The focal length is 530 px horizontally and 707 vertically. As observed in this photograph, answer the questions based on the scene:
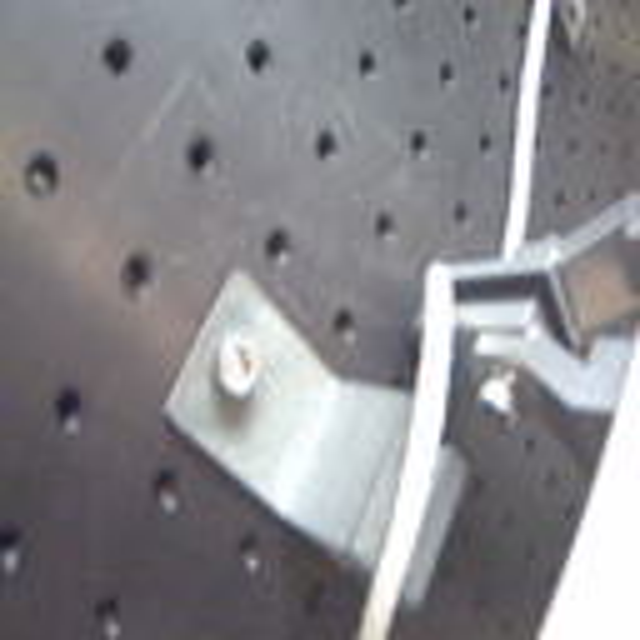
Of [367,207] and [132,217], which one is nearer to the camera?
[132,217]

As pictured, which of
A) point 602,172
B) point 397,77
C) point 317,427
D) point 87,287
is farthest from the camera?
point 602,172

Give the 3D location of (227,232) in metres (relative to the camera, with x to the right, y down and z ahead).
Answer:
(-0.021, -0.015, 0.113)

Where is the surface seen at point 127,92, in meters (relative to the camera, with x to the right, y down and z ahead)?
(-0.040, -0.035, 0.098)

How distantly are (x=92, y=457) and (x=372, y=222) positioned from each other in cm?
8.3

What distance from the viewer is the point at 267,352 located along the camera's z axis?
0.381 feet

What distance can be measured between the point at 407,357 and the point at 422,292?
0.60 inches

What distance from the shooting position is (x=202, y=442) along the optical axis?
0.350ft

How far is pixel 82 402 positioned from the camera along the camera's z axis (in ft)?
0.312

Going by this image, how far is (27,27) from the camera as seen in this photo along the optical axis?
0.085 m

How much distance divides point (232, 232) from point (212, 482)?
0.136 feet

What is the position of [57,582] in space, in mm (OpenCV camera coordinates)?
(-53, 39, 90)

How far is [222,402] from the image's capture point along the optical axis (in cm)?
11.0

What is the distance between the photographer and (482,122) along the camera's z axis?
6.61 inches

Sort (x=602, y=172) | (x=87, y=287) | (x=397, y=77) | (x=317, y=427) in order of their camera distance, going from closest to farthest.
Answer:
(x=87, y=287) → (x=317, y=427) → (x=397, y=77) → (x=602, y=172)

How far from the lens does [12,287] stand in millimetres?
86

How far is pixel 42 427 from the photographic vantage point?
0.293 ft

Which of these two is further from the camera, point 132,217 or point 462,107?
point 462,107

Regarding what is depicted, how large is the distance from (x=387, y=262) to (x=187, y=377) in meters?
0.062

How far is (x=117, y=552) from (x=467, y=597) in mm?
120

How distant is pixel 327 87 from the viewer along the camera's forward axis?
12.9 cm

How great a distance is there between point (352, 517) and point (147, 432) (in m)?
0.044

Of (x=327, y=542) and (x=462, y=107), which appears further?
(x=462, y=107)
